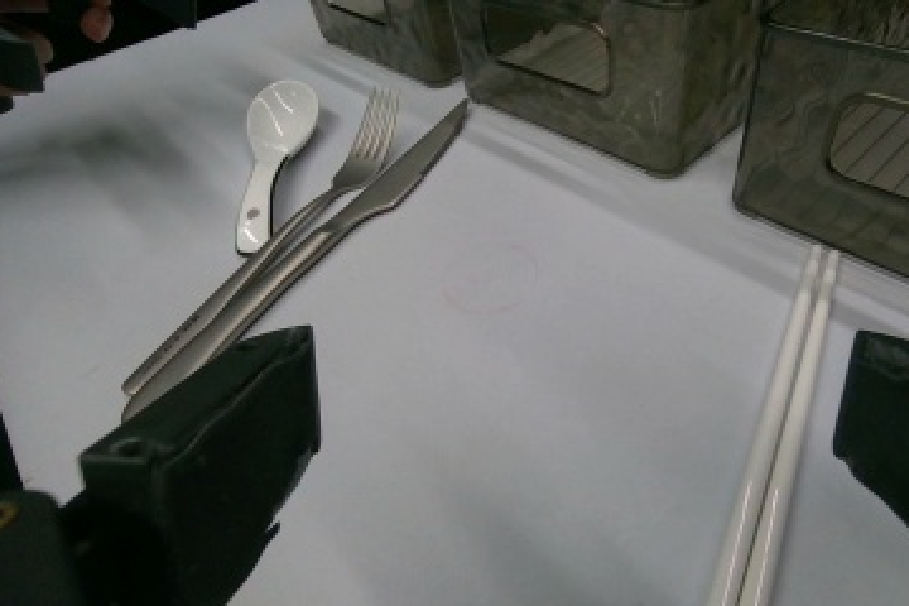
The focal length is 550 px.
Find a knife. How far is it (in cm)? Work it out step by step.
Position in the image: (392, 188)
Opposite edges: (122, 417), (461, 126)
Span in pixels = √((461 - 122)² + (417 - 126)²) = 447 px
Physical span ≈ 20.6 cm
Depth = focal length × physical span / span in pixels = 550 × 20.6 / 447 = 25.3 cm
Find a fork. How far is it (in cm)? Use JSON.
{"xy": [364, 157], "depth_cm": 29.0}
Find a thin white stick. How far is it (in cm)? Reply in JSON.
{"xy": [746, 526], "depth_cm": 14.6}
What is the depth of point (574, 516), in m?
0.15
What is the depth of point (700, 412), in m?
0.17
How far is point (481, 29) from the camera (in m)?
0.28
